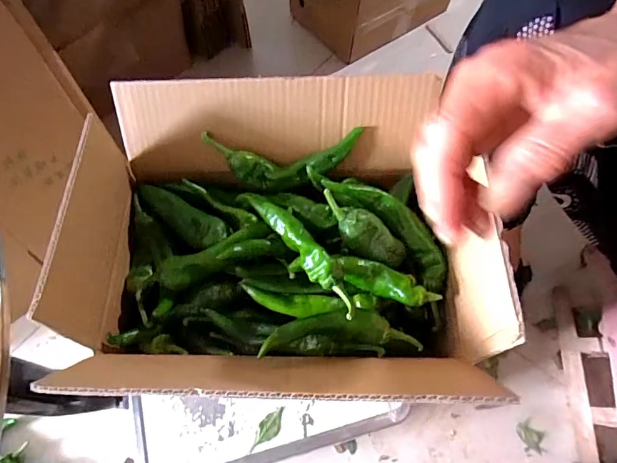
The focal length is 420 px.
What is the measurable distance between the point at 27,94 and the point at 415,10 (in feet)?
2.78

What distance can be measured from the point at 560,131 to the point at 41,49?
0.59 meters

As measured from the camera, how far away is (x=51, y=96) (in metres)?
0.55

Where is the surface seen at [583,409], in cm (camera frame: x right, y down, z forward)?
(37.4, 24.4, 61.9)

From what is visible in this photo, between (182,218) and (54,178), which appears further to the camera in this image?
(54,178)

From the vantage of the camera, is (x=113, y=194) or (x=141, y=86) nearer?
(x=141, y=86)

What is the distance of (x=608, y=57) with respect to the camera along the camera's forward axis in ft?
0.67

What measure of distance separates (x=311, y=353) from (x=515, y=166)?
0.675 feet

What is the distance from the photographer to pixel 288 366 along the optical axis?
0.991 feet

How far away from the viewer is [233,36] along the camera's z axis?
3.098 feet

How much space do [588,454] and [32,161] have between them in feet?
2.76

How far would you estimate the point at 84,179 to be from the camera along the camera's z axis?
385 millimetres

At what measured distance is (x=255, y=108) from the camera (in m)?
0.38

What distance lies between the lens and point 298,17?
1058 mm

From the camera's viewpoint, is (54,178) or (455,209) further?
(54,178)

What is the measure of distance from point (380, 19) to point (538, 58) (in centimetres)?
82.5

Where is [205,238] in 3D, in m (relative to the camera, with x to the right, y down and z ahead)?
(-0.092, 0.006, 0.367)

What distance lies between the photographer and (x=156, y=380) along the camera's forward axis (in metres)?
0.26

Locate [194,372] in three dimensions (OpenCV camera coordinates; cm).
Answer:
(-7.8, 9.6, 28.3)

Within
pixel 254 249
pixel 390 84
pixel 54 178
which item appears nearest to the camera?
pixel 254 249

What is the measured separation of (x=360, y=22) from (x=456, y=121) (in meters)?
0.79

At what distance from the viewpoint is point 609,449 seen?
60.9 centimetres

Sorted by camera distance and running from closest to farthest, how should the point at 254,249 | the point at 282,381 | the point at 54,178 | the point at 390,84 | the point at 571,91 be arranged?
the point at 571,91
the point at 282,381
the point at 254,249
the point at 390,84
the point at 54,178
